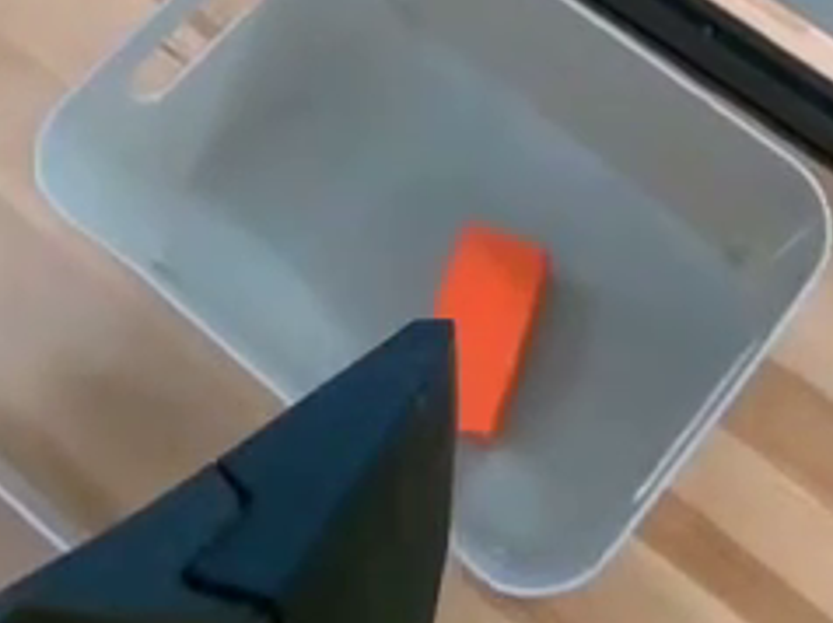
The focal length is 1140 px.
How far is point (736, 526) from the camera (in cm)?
35.5
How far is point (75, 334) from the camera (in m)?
0.373
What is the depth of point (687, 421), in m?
0.365
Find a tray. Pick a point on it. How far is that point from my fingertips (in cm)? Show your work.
Where the fingertips would meet: at (677, 361), depth ≈ 10.9 cm
Tray: at (180, 78), depth ≈ 35.6 cm
Ahead = object depth - fingertip depth = 35.6 - 10.9 = 24.7 cm
Right of the fingertips ≈ -13.2 cm
Down from the fingertips ≈ -4.7 cm
Distance = √(ahead² + right² + down²) = √(24.7² + (-13.2)² + (-4.7)²) = 28.4 cm
